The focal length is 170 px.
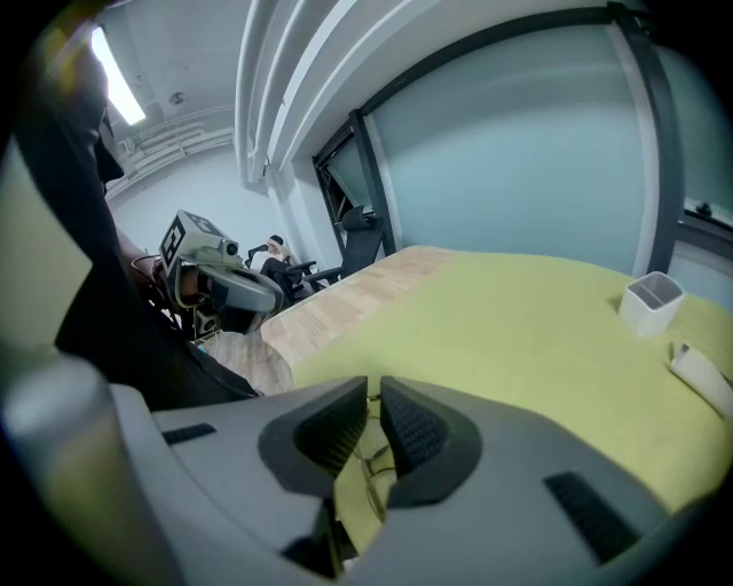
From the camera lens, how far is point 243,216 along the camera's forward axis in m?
2.151

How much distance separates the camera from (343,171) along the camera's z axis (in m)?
1.627

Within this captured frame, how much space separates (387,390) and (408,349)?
0.662 feet

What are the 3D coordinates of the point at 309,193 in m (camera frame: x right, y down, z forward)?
(-0.716, -1.133, 1.799)

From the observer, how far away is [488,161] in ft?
2.129

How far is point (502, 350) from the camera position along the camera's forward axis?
0.224 meters

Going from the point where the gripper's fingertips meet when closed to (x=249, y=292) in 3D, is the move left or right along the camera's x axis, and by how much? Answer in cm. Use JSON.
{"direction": "left", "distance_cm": 11.5}

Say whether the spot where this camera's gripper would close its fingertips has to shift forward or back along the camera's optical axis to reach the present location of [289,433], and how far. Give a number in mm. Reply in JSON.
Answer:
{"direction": "back", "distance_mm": 64}

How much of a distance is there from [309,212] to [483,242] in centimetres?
179.6

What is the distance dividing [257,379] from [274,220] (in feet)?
7.444

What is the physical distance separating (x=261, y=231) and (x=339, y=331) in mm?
2744

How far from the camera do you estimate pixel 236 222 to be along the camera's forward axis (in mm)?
2117

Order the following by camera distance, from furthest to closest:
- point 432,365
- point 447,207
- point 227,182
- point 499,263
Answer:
1. point 227,182
2. point 447,207
3. point 499,263
4. point 432,365

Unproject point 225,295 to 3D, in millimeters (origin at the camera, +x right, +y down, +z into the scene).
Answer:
(-151, 5, 147)

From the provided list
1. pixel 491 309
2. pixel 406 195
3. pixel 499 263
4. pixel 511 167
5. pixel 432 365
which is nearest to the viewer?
pixel 432 365

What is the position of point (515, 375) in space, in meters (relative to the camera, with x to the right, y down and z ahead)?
(0.199, 0.117, 0.181)

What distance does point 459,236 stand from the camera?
3.283 feet

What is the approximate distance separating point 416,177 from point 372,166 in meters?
0.371

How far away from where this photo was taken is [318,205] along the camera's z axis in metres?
1.888

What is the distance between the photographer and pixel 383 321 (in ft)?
1.250

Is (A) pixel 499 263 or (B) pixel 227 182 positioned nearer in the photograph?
(A) pixel 499 263

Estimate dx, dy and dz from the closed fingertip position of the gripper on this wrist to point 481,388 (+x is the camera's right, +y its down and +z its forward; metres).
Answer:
(0.153, 0.076, 0.081)

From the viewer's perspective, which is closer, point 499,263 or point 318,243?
point 499,263

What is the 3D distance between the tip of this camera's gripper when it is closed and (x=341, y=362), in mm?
214

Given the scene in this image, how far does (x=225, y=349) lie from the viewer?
1.785 meters

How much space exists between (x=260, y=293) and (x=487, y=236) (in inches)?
43.14

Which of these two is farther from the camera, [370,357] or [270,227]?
[270,227]
